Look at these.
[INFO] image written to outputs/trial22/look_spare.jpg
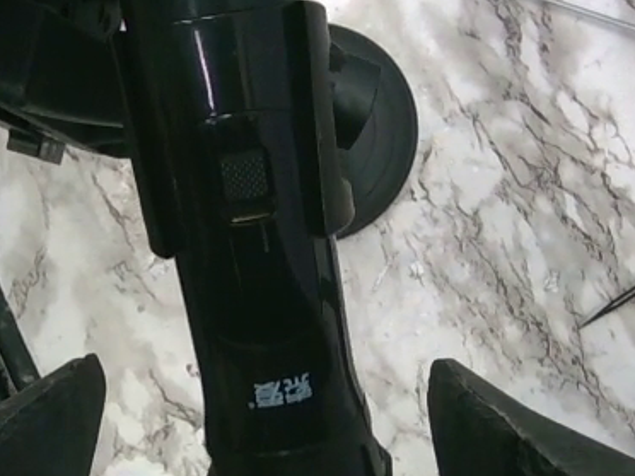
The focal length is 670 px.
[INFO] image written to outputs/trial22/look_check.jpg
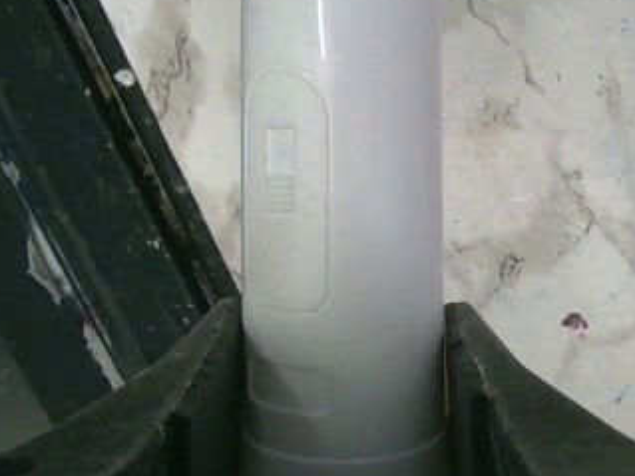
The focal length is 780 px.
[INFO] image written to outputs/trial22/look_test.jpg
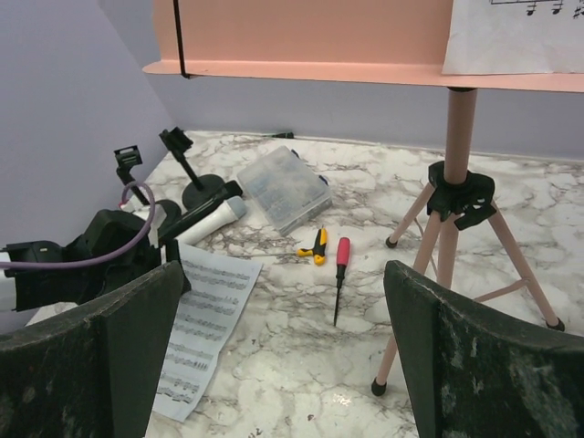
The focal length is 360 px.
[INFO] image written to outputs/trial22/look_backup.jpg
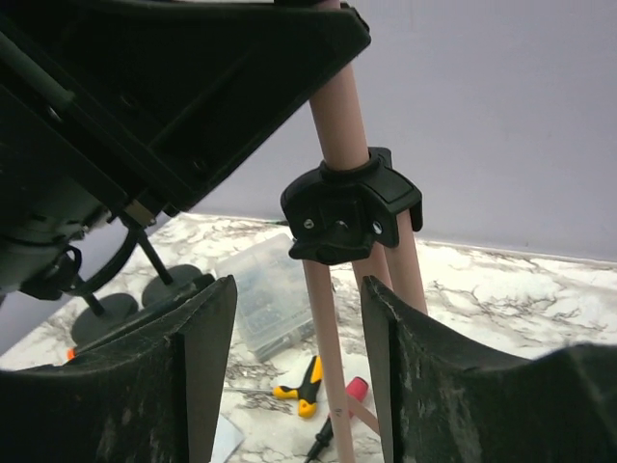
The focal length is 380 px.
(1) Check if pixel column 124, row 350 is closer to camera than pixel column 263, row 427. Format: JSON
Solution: {"estimate": true}
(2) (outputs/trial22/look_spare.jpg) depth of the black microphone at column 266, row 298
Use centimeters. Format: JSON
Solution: {"estimate_cm": 13.6}
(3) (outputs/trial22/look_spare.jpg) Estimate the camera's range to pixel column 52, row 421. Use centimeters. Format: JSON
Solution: {"estimate_cm": 11.4}
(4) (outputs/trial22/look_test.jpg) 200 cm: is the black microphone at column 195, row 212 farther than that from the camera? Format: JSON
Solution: {"estimate": false}
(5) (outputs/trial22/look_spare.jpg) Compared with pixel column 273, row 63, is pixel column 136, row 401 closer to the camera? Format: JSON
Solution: {"estimate": false}
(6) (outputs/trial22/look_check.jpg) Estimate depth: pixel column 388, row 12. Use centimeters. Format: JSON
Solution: {"estimate_cm": 11.6}
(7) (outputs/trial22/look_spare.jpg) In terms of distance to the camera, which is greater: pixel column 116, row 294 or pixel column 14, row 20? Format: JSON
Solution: {"estimate": "pixel column 116, row 294"}
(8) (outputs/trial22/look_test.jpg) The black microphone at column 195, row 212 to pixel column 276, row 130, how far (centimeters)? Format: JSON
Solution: {"estimate_cm": 31.6}
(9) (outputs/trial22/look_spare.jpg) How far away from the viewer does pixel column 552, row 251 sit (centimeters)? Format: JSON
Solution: {"estimate_cm": 34.5}
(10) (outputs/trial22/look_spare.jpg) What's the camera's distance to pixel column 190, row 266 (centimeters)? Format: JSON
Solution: {"estimate_cm": 13.9}
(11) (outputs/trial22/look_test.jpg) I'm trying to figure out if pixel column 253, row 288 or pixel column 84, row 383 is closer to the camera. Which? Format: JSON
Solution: {"estimate": "pixel column 84, row 383"}
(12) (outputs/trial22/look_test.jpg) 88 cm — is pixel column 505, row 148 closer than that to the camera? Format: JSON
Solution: {"estimate": true}
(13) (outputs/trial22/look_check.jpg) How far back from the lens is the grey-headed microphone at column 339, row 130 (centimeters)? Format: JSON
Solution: {"estimate_cm": 11.6}
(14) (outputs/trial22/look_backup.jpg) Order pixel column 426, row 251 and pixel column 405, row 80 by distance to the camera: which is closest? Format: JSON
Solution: {"estimate": "pixel column 405, row 80"}
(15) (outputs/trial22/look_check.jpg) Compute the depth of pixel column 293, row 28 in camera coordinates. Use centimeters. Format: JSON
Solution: {"estimate_cm": 11.6}
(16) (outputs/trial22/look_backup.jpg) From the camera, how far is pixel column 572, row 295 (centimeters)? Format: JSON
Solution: {"estimate_cm": 46.0}
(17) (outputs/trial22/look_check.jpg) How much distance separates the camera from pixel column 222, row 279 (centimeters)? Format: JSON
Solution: {"estimate_cm": 36.4}
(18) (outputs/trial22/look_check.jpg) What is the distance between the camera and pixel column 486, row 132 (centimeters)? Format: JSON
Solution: {"estimate_cm": 28.9}
